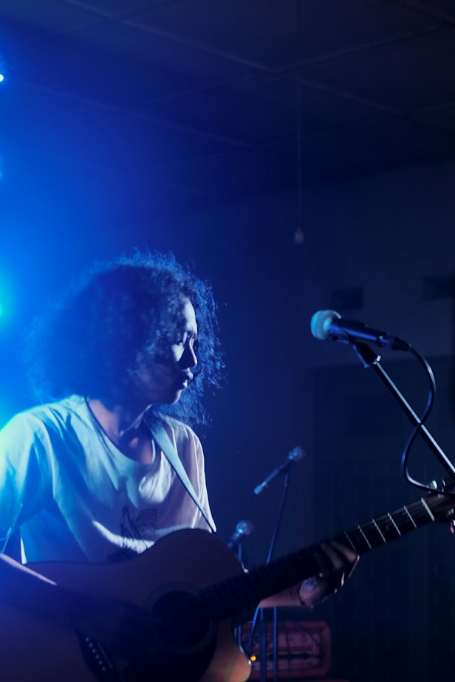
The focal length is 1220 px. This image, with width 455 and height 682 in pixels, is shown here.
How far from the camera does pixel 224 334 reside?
26.1 ft

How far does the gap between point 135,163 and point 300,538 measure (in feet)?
8.30

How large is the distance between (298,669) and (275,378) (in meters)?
2.36

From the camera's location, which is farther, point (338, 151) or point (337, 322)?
point (338, 151)

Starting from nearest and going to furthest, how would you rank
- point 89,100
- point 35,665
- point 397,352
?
point 35,665
point 89,100
point 397,352

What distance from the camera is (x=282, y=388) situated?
7707mm

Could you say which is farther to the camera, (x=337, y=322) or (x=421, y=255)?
(x=421, y=255)

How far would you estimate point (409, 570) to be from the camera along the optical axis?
23.3 ft

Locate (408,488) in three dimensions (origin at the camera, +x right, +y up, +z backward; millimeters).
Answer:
(1039, -853, -7061)

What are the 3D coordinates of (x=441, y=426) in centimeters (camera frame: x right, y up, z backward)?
(121, -49, -698)

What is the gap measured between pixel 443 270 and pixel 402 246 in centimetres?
33

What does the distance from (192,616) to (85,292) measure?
2.89 ft

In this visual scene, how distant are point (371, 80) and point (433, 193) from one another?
4.89 feet

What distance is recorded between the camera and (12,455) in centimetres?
257

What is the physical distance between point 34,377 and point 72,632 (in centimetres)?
74

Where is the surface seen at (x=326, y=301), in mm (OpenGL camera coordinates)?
(619, 246, -7674)

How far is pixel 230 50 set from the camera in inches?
218

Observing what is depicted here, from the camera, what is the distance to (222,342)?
7983 millimetres

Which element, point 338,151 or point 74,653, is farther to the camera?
point 338,151

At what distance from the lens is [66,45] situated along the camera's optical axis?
215 inches

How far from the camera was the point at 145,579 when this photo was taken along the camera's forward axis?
101 inches

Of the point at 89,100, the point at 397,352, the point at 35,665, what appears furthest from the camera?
the point at 397,352

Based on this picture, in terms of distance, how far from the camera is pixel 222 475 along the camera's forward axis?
7.81 m
